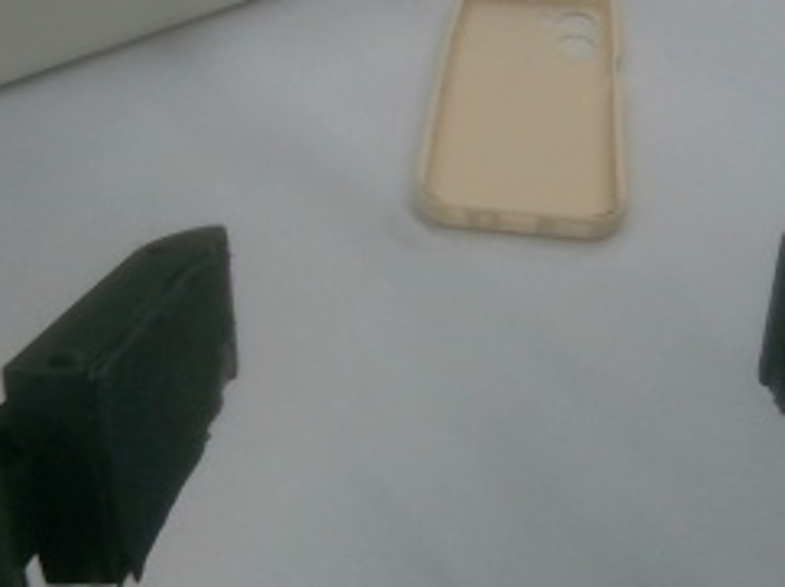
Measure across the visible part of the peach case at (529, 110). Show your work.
Physical size ≈ 8.4 cm
Endpoints: (429, 106), (620, 114)
Size in the image = √((620 − 429)² + (114 − 106)²) = 191 px
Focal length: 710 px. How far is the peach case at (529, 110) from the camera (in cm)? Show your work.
Distance from the camera = focal length × physical size / size in the image = 710 × 8.4 / 191 = 31.2 cm
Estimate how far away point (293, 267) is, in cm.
25.7
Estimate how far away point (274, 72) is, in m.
0.337
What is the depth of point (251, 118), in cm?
31.5
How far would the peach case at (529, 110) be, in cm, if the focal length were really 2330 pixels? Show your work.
Distance from the camera = focal length × physical size / size in the image = 2330 × 8.4 / 191 = 102.5 cm
